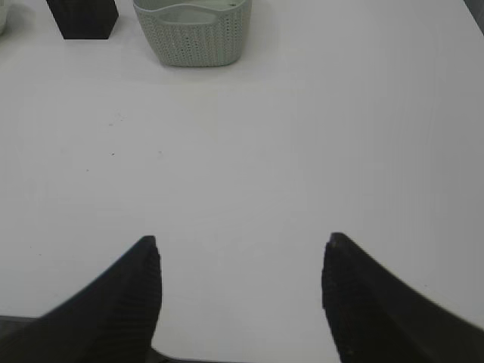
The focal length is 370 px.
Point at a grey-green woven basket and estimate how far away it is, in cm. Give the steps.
Pixel: (192, 34)
Edges: (144, 33), (246, 33)
Size in pixels = 246 - 144 = 102 px
Actual size: about 13.6 cm
Distance from the camera = focal length * actual size / size in pixels = 370 * 13.6 / 102 = 49.3 cm
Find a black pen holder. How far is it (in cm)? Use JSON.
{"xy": [82, 17], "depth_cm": 55.8}
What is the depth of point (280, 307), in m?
0.324
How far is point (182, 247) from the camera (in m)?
0.361
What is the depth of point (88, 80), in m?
0.522
